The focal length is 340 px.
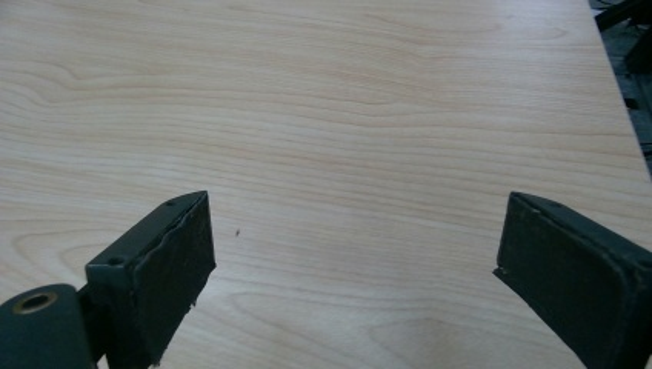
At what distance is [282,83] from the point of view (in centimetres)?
21.5

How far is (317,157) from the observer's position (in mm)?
178

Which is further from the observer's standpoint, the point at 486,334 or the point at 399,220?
the point at 399,220

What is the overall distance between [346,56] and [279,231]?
13.5cm

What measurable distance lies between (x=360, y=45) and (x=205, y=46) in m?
0.114

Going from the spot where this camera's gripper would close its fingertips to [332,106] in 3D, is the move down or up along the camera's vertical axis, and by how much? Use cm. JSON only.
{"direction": "up", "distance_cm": 5.3}

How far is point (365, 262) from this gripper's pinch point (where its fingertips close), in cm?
4.3

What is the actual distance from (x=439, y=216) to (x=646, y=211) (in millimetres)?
92

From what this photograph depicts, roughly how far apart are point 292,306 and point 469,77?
171mm

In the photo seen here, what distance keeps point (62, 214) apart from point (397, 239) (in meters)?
0.167

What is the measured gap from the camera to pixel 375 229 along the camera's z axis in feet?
0.500

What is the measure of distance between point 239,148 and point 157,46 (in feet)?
0.431

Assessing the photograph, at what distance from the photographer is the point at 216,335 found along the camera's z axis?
131 millimetres

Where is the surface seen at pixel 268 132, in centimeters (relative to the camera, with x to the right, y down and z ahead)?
(-3.3, -2.9, 19.1)

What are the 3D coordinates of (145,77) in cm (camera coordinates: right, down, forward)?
(-12.4, -7.3, 22.9)

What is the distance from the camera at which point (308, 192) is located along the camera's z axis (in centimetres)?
16.6

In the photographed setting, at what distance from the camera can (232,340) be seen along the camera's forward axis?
0.130 meters

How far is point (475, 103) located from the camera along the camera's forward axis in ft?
0.634

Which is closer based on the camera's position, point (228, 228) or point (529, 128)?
point (228, 228)

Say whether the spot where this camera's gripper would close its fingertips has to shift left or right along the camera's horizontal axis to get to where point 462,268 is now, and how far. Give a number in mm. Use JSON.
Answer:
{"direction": "right", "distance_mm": 48}

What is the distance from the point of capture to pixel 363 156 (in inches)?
6.96

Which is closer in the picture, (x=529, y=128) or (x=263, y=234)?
(x=263, y=234)

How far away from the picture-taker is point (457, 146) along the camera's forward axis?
0.176 meters

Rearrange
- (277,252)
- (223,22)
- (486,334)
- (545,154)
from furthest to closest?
(223,22) > (545,154) > (277,252) > (486,334)

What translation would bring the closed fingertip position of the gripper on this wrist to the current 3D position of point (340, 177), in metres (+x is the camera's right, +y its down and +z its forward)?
(-0.001, -0.010, 0.058)

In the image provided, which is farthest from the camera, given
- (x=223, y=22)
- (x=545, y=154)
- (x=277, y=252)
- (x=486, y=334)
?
(x=223, y=22)

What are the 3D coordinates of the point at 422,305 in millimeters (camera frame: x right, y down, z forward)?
(38, 48, 133)
